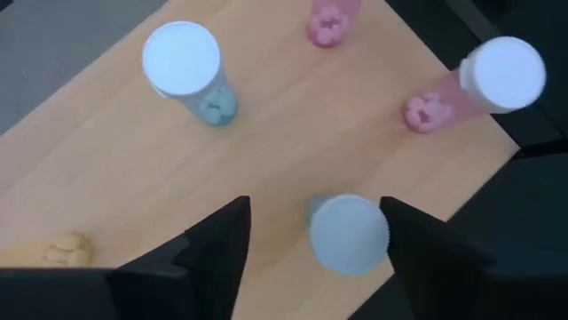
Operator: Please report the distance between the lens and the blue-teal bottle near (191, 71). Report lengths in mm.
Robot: Approximately 94 mm
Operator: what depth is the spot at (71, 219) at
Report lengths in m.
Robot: Approximately 0.146 m
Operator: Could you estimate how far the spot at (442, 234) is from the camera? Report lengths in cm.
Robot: Approximately 7.3 cm
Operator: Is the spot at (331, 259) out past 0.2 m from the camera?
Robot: No
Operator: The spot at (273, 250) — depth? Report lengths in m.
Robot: Approximately 0.149 m
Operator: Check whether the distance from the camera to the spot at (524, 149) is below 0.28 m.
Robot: Yes
